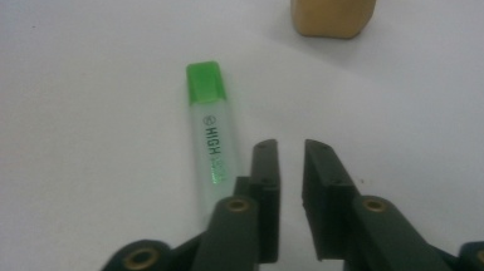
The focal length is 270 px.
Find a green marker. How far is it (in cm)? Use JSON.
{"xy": [216, 158], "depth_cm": 15.0}
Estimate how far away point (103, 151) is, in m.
0.167
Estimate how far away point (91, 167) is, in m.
0.160
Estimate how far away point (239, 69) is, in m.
0.210
